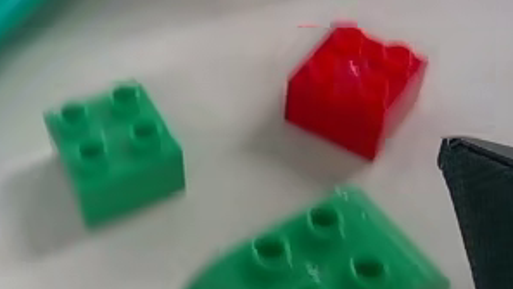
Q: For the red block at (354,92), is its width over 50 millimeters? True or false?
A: False.
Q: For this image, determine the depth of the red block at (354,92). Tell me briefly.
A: Approximately 194 millimeters.
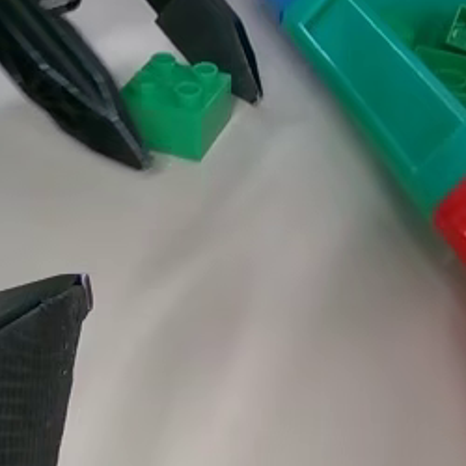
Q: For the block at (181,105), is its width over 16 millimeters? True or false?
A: True.
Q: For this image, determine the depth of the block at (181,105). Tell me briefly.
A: Approximately 246 millimeters.
